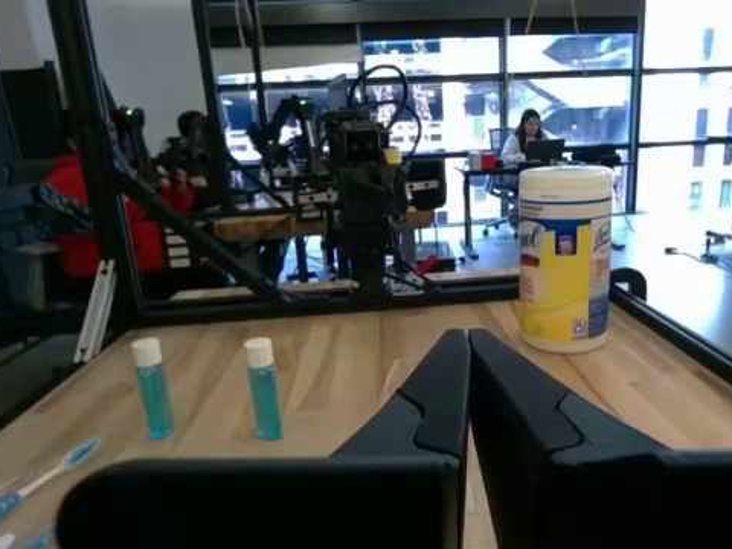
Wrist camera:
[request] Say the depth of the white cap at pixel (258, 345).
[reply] 0.428 m
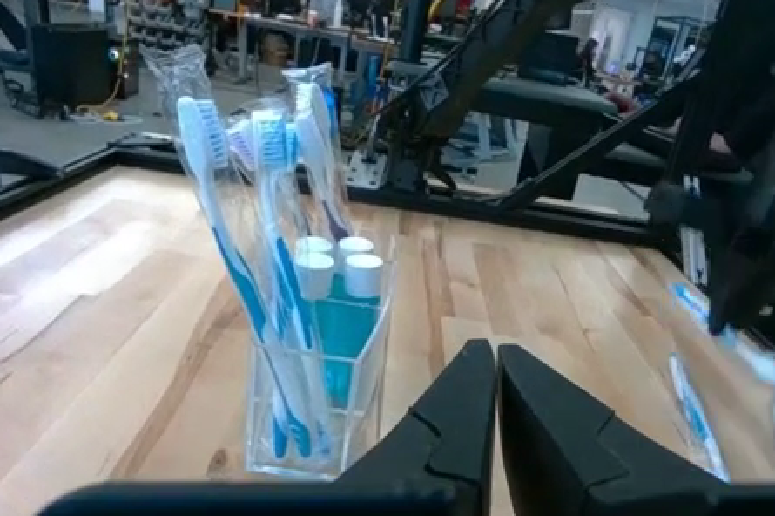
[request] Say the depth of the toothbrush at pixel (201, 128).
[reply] 0.224 m
